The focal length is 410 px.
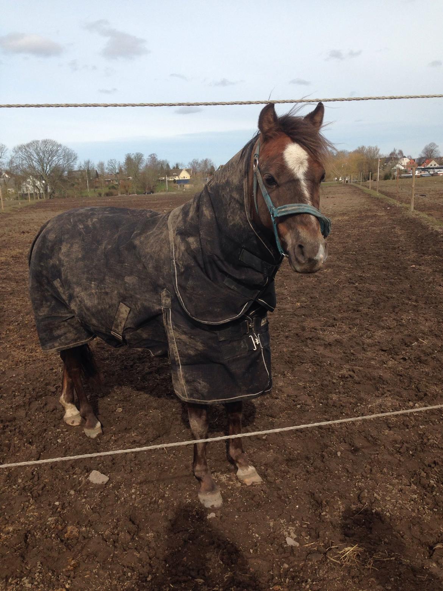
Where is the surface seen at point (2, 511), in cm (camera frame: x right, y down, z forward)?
(-154, 151, 285)

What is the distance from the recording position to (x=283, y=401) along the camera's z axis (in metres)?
4.05

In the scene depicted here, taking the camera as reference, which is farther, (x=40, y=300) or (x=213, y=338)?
(x=40, y=300)

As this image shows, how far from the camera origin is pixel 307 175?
2.20 m

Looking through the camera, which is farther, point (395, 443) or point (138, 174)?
point (138, 174)

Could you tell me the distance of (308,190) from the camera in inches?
86.4

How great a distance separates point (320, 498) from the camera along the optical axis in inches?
112

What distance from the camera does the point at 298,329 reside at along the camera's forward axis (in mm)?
5859

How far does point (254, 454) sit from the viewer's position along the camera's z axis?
3328 mm

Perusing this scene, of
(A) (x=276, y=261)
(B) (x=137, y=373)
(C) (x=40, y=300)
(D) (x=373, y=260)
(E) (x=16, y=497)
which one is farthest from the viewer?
(D) (x=373, y=260)

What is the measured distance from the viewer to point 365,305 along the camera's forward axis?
21.9ft

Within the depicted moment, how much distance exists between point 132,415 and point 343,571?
7.69ft

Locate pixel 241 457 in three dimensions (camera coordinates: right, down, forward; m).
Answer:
(0.16, 1.25, 3.12)

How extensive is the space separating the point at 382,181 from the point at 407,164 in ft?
143

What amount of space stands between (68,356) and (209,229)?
2222 mm

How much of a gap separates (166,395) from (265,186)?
277 centimetres

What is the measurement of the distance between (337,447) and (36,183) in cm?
7576

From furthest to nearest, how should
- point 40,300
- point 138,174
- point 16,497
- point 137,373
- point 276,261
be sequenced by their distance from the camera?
point 138,174, point 137,373, point 40,300, point 16,497, point 276,261

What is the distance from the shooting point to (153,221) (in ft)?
9.97

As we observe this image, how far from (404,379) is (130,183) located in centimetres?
7566

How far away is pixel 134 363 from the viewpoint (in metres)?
5.06

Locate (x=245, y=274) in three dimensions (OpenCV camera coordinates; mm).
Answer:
(142, -126, 2438)

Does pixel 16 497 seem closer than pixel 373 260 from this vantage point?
Yes
